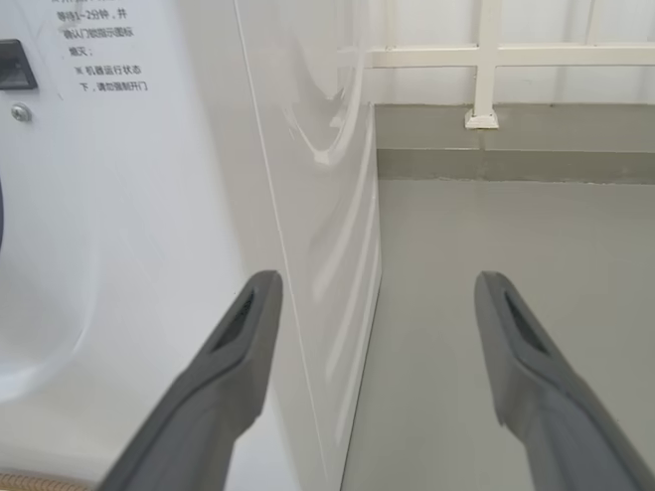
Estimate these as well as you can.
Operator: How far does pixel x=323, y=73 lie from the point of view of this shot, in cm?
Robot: 38.6
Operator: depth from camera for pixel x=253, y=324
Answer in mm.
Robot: 93
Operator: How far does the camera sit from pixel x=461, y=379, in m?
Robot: 0.650
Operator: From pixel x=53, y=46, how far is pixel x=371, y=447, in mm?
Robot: 524
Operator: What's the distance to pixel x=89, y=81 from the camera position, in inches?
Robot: 8.1
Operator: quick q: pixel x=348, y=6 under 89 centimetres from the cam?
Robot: yes
